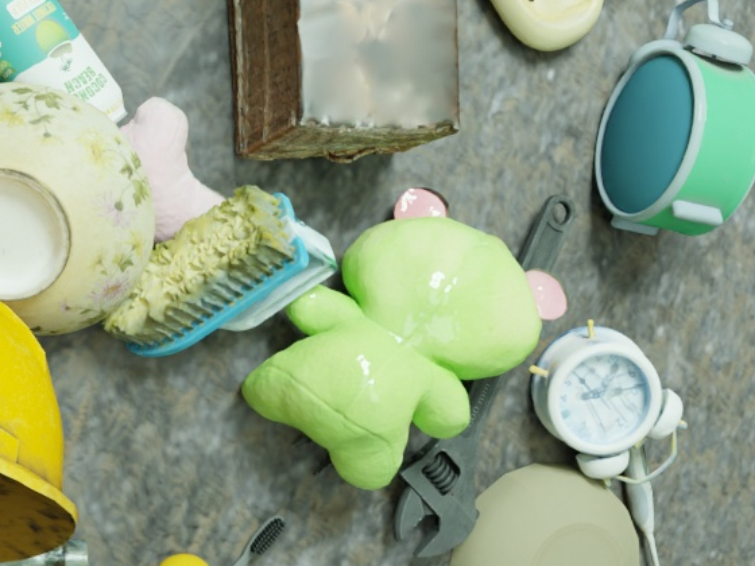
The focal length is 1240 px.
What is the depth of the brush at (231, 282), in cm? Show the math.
Opposite edges: (124, 343), (302, 221)
Actual size across the line of sight ≈ 13.1 cm
Size in pixels = √((302 − 124)² + (343 − 221)²) = 216 px
Depth = focal length × actual size ÷ size in pixels = 1240 × 13.1 ÷ 216 = 75.2 cm
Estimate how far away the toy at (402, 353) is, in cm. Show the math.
Opposite edges: (496, 237), (316, 444)
Actual size across the line of sight ≈ 17.5 cm
Size in pixels = √((496 − 316)² + (444 − 237)²) = 274 px
Depth = focal length × actual size ÷ size in pixels = 1240 × 17.5 ÷ 274 = 79.2 cm
